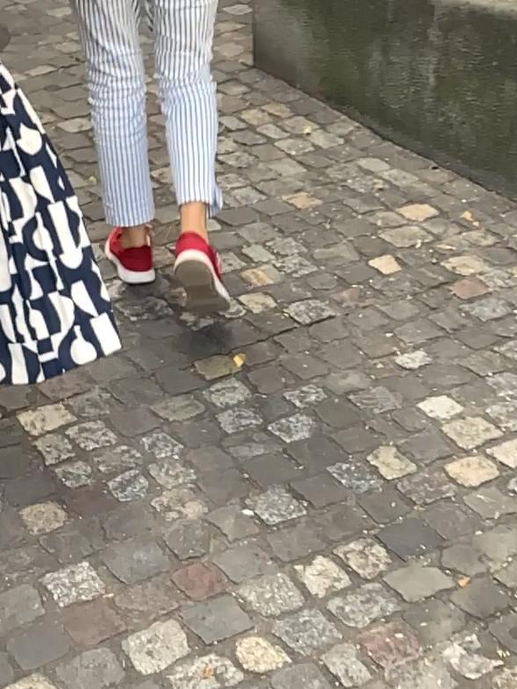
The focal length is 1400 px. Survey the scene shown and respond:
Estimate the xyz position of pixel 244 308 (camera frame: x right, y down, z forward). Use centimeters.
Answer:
(-3, -8, 323)

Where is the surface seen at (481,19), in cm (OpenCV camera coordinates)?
(61, -89, 376)

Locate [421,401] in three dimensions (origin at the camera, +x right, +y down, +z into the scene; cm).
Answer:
(34, 12, 289)

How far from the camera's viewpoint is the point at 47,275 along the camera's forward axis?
7.75ft

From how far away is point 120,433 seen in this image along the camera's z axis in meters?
2.76

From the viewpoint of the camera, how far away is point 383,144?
4.08 m

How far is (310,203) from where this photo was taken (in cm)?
372

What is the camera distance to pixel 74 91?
14.9ft

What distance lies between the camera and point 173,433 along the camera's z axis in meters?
2.77

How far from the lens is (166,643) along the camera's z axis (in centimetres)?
223

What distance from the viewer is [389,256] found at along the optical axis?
347 cm

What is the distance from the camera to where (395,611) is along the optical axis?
91.1 inches
